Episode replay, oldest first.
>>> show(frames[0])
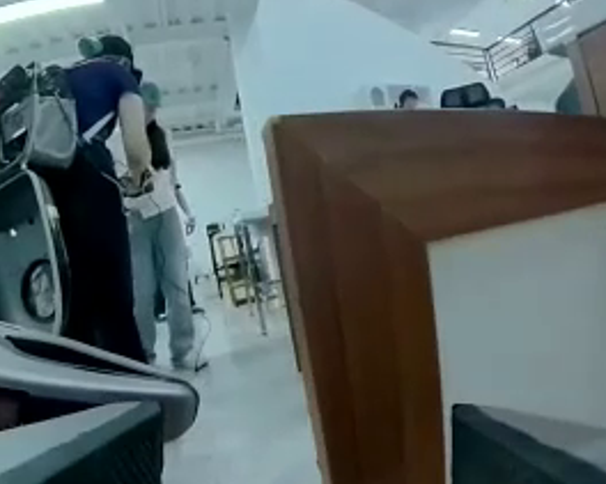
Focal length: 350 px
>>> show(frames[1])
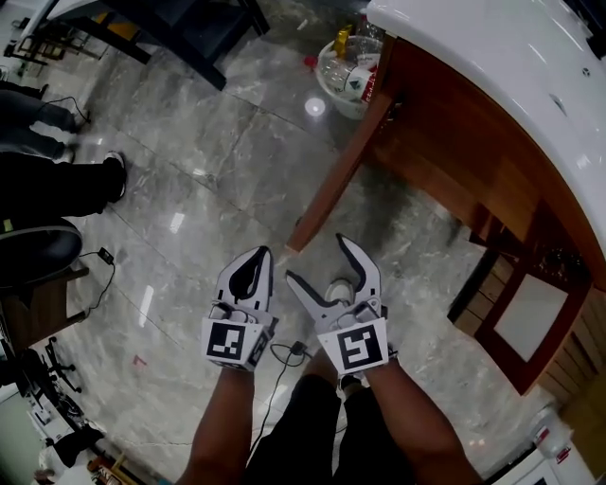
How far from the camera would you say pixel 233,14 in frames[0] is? about 2.86 m
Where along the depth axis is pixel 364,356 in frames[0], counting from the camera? about 0.10 m
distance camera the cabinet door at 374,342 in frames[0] about 0.10 m
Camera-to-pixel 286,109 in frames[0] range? about 3.13 m
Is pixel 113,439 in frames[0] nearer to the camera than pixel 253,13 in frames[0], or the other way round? pixel 113,439 in frames[0]
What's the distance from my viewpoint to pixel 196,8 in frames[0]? about 2.85 m
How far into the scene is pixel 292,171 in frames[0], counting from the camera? about 0.10 m
